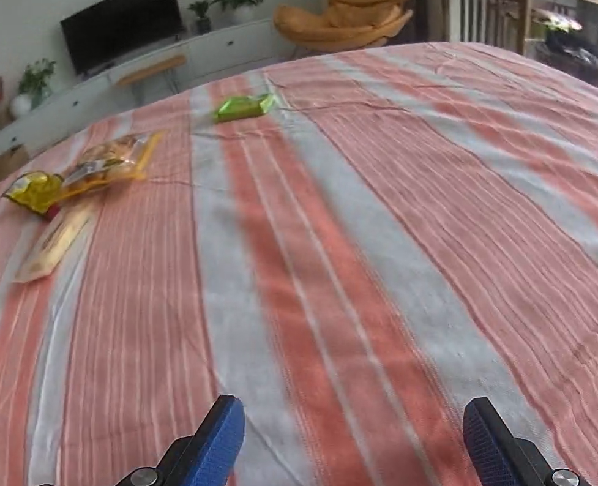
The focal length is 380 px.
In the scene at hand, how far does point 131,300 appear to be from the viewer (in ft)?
0.63

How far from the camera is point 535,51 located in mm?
653

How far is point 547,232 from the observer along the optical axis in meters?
0.17

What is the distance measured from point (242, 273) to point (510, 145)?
0.709 feet

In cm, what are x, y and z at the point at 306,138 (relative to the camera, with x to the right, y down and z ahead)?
(0.5, -8.5, 29.9)

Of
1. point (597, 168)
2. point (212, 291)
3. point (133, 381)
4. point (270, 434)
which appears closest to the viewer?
point (270, 434)

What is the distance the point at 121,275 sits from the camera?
21.1 cm

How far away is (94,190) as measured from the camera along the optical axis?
27.9 cm

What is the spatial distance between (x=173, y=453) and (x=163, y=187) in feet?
0.78

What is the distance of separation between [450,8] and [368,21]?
0.66 m

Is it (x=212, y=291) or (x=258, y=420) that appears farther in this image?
(x=212, y=291)

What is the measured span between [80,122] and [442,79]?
275.6 cm

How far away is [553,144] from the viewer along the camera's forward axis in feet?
0.81

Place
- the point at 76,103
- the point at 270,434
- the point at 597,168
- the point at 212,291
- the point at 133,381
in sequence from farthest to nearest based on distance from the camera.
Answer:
the point at 76,103, the point at 597,168, the point at 212,291, the point at 133,381, the point at 270,434

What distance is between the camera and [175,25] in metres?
2.33

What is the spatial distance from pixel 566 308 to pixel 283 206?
0.541 feet

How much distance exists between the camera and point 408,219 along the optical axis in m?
0.20

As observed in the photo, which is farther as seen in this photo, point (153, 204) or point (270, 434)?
point (153, 204)

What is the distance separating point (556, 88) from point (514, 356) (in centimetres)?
40.9

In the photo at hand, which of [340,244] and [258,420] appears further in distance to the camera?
[340,244]

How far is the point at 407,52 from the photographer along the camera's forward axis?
0.52 meters

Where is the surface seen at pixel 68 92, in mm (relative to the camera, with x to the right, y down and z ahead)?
(-1682, -1148, 2221)

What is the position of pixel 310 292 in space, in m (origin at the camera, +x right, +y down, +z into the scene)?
(0.005, 0.022, 0.170)
